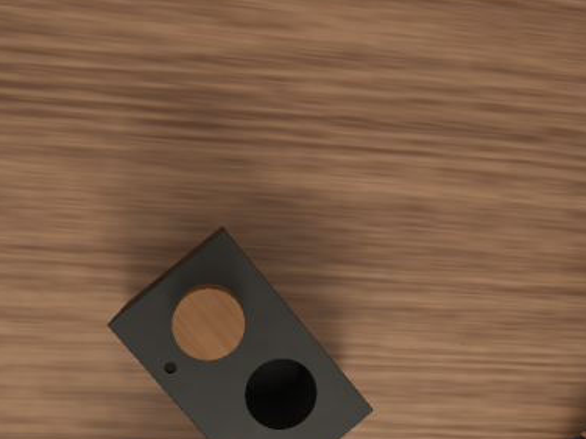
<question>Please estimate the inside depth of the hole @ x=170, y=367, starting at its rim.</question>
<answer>~0.4 centimeters</answer>
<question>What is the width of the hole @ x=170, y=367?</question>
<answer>~0.5 centimeters</answer>
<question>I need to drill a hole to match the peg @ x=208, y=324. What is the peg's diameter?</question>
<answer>~2.7 centimeters</answer>
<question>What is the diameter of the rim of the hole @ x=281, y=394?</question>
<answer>~3.0 centimeters</answer>
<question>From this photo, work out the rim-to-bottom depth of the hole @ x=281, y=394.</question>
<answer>~5.0 centimeters</answer>
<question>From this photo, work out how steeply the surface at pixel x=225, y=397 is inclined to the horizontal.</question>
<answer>~0 degrees</answer>
